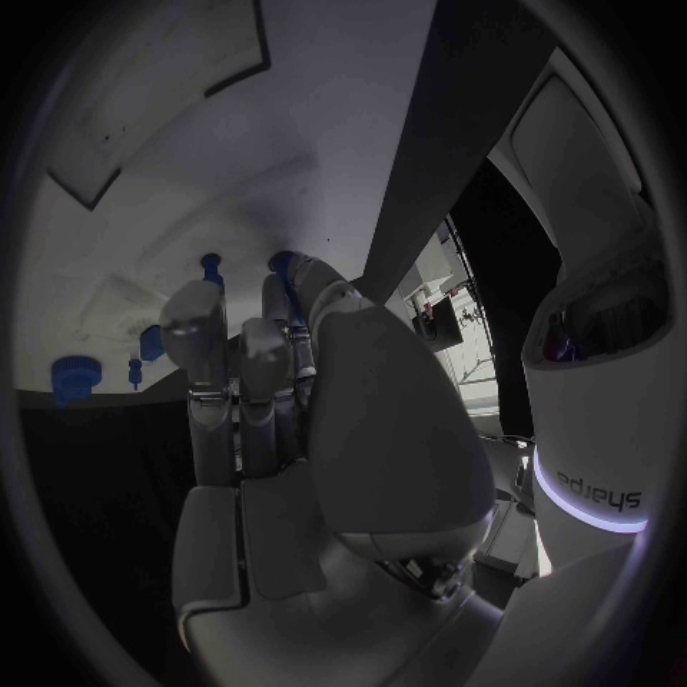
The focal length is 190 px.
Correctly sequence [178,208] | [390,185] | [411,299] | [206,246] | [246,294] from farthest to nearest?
[411,299] → [246,294] → [390,185] → [206,246] → [178,208]

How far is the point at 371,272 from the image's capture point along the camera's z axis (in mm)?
256

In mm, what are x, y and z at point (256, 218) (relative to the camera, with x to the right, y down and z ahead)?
(-44, -53, 90)

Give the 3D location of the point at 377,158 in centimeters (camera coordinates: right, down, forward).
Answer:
(2.2, -8.5, 9.1)

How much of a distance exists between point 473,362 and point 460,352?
0.995 feet

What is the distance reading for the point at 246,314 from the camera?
19.2 cm

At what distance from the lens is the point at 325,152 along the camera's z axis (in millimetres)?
77

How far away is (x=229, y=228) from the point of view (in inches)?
3.40

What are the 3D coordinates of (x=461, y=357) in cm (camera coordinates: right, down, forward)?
(238.9, 23.7, 333.5)

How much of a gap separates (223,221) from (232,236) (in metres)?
0.012

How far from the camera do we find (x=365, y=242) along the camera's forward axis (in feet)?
0.575

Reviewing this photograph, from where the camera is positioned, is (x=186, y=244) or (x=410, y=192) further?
(x=410, y=192)

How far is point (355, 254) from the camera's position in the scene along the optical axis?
18.8cm

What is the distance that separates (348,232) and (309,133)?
0.086m

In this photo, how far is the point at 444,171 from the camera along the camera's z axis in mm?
118

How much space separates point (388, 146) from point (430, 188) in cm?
7.1

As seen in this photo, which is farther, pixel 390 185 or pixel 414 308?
pixel 414 308

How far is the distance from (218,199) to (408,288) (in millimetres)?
1672

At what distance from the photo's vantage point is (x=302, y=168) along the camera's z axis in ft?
0.258

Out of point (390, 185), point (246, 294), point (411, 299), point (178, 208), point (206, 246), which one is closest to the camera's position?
point (178, 208)

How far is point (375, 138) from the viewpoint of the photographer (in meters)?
0.079

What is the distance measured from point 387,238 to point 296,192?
122 millimetres

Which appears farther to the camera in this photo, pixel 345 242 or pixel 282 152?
pixel 345 242
